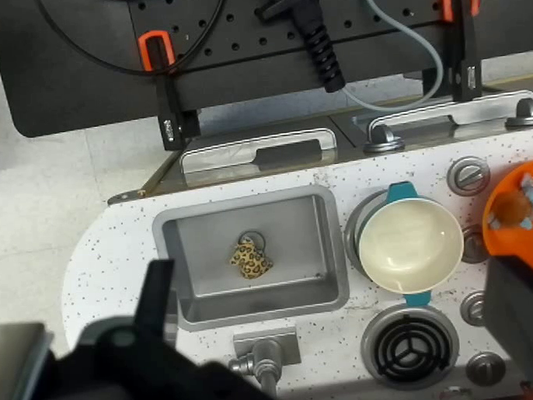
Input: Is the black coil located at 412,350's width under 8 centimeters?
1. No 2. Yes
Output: 1
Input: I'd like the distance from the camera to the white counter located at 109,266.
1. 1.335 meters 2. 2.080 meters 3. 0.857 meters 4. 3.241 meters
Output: 3
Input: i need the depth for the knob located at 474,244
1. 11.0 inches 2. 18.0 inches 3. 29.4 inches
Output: 3
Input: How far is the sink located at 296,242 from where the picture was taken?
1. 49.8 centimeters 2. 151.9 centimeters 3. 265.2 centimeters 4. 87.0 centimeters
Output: 4
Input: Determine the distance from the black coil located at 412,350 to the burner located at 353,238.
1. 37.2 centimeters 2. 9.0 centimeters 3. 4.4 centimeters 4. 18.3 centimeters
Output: 4
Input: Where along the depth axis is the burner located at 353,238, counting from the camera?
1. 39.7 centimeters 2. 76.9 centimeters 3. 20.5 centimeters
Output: 2
